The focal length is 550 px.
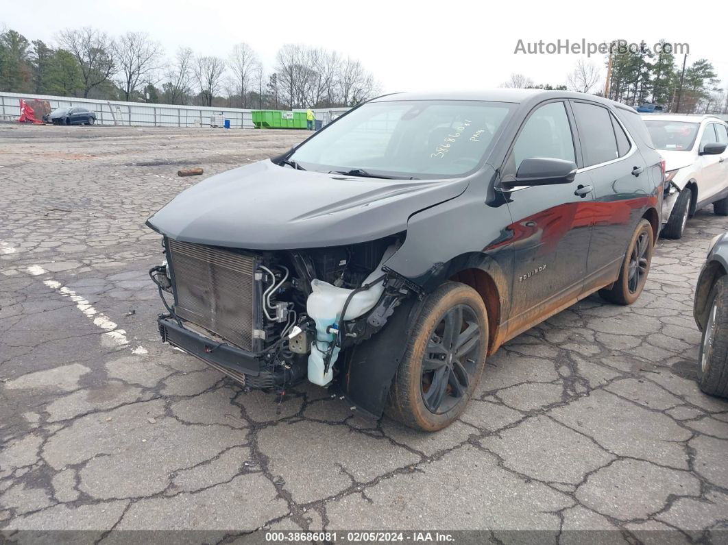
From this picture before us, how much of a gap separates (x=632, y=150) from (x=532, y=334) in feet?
6.03

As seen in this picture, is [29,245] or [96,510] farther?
[29,245]

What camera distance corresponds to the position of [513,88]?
13.4 feet

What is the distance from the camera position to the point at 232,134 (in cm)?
2844

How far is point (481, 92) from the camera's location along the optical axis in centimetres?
390

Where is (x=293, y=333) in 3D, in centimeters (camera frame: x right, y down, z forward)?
(-33, 29, 262)

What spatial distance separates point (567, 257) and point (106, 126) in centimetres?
3899

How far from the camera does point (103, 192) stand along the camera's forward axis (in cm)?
1023

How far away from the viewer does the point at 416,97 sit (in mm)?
4078

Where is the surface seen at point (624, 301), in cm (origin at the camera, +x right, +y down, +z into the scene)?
(242, 27, 512)

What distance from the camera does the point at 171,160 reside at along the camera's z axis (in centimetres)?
1473

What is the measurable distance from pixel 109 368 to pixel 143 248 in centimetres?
337

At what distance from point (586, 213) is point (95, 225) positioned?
262 inches

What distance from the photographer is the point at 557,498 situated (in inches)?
100

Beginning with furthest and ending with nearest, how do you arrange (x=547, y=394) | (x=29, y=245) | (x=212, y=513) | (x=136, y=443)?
1. (x=29, y=245)
2. (x=547, y=394)
3. (x=136, y=443)
4. (x=212, y=513)

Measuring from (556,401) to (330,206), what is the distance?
6.27 feet

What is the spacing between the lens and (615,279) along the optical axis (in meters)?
4.81

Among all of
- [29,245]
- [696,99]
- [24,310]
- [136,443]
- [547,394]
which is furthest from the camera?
[696,99]

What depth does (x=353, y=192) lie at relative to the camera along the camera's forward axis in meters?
2.91

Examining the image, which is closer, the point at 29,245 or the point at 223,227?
the point at 223,227

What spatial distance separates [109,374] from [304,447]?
1.57 meters

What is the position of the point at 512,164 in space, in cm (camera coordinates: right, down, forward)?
(88, -64, 329)
